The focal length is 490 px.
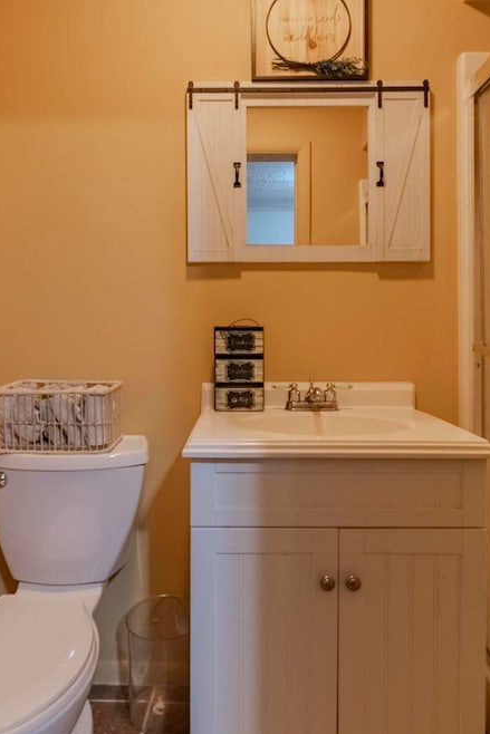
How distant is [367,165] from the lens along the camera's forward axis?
146 cm

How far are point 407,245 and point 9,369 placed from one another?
1.29 m

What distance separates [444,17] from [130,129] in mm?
1020

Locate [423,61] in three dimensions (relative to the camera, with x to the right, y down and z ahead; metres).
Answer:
(0.54, -0.93, 1.45)

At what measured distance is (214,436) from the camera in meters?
1.12

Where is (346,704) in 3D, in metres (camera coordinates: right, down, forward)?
(0.21, 0.71, 1.09)

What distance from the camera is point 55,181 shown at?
1.49 meters

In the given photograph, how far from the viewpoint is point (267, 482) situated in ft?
3.51

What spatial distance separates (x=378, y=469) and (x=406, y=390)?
518mm

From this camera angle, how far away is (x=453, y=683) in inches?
42.4

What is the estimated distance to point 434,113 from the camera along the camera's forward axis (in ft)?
4.79

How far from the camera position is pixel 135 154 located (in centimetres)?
148

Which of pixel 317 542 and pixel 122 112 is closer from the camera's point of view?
pixel 317 542

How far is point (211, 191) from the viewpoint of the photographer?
146 cm

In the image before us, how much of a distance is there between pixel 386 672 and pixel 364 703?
83 mm

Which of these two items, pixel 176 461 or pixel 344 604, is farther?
pixel 176 461

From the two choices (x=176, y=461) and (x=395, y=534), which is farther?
(x=176, y=461)

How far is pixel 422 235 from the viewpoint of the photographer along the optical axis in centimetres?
148

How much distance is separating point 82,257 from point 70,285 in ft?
0.31

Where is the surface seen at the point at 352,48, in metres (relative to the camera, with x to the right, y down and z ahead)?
(0.32, -0.96, 1.43)

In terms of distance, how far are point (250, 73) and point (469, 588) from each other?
4.86 feet
